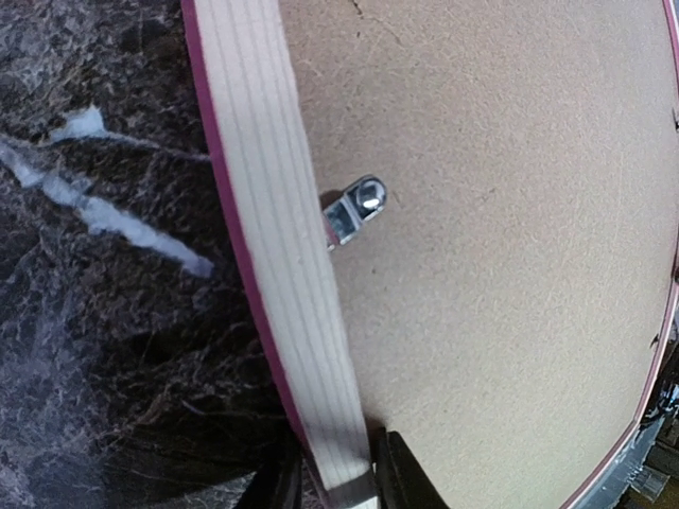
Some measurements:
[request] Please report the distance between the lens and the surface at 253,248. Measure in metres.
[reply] around 0.066 m
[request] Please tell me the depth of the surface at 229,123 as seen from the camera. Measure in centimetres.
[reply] around 6.1 cm
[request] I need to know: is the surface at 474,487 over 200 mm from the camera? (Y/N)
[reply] N
